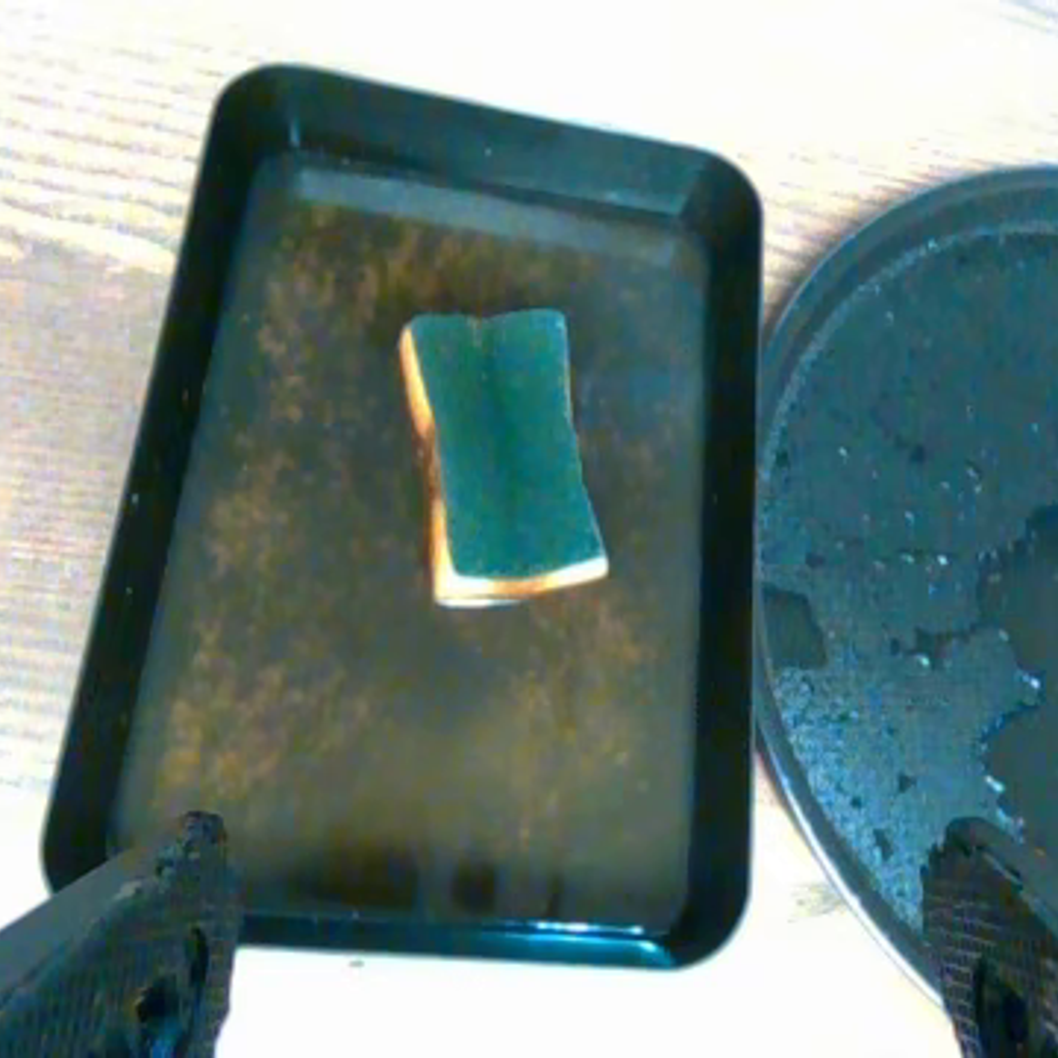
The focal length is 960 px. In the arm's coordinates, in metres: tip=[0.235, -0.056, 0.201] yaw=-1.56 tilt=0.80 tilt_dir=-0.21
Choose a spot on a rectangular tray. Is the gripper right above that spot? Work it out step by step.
Rectangular tray: at (136, 677)
Going straight down, the gripper lands at: (427, 855)
Offset right in the picture ≈ -0.088 m
Offset up in the picture ≈ 0.049 m
Picture right, in the arm's axes = (cos(yaw), sin(yaw)) = (cos(-1.56), sin(-1.56)) = (0.011, -1.000)
Picture up, in the arm's axes = (-sin(yaw), cos(yaw)) = (1.000, 0.011)
Move = offset right * picture right + offset up * picture up = -0.088 * (0.011, -1.000) + 0.049 * (1.000, 0.011) = (0.048, 0.089) m
Goal = tip + move = (0.235, -0.056) + (0.048, 0.089) = (0.283, 0.033) m
Length of the move = sqrt(0.048^2 + 0.089^2) = 0.101 m
Lined up (within 0.02 m)? 0.101 >= 0.02, so no
